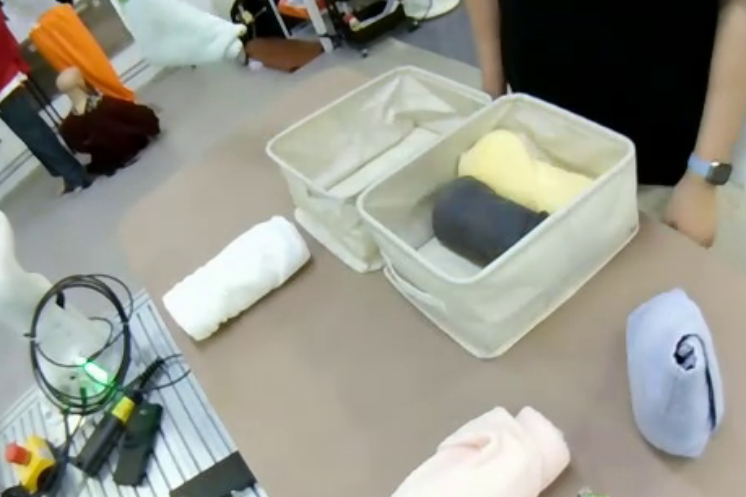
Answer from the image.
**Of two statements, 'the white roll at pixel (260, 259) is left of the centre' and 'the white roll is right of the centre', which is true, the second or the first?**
the first

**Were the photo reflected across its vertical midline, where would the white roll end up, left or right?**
right

